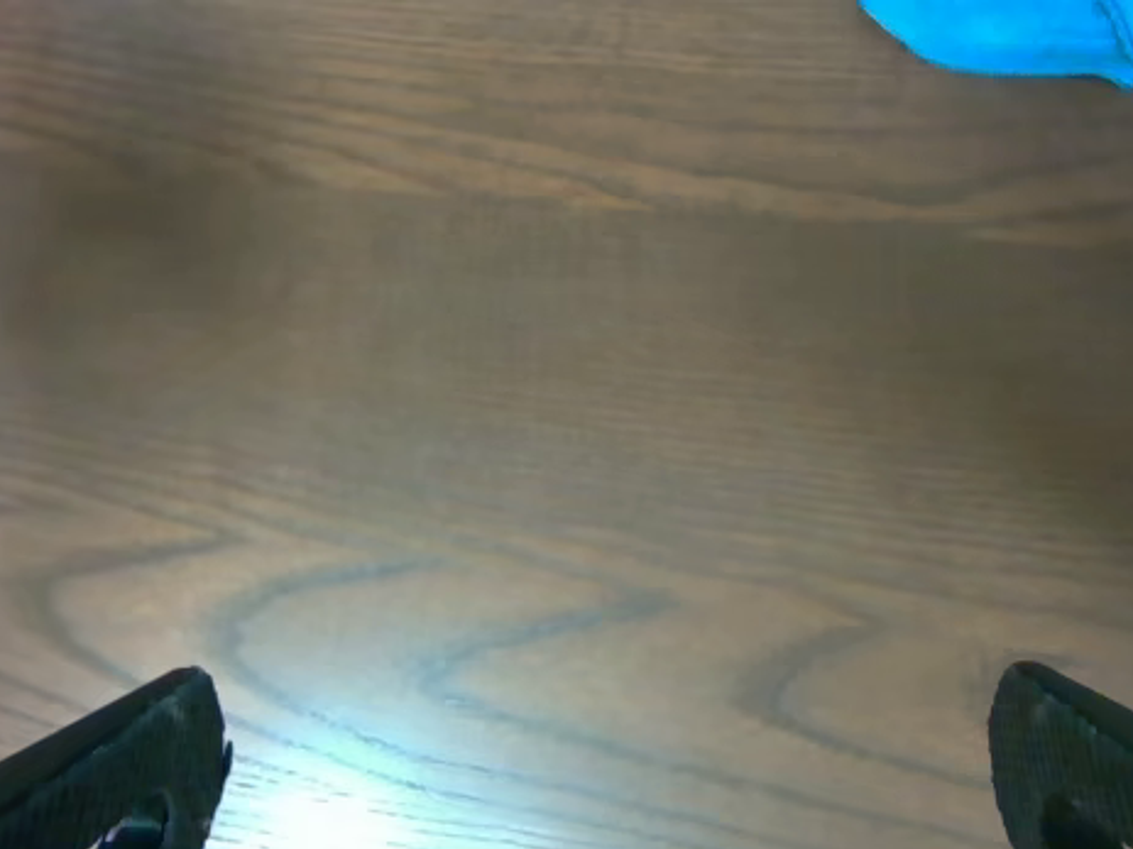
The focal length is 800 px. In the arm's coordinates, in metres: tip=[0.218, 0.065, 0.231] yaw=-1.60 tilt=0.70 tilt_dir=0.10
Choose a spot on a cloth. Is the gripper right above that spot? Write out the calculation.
Cloth: at (1121, 40)
Spot straight below the gripper: (658, 674)
Offset right in the image ≈ 0.210 m
Offset up in the image ≈ 0.270 m
Image right, in the arm's axes = (cos(yaw), sin(yaw)) = (cos(-1.60), sin(-1.60)) = (-0.029, -1.000)
Image up, in the arm's axes = (-sin(yaw), cos(yaw)) = (1.000, -0.029)
Move = offset right × image right + offset up × image up = 0.210 × (-0.029, -1.000) + 0.270 × (1.000, -0.029) = (0.264, -0.218) m
New position = tip + move = (0.218, 0.065) + (0.264, -0.218) = (0.482, -0.153) m
Distance to move = √(0.264² + (-0.218)²) = 0.342 m
Lined up (within 0.02 m)? 0.342 ≥ 0.02, so no
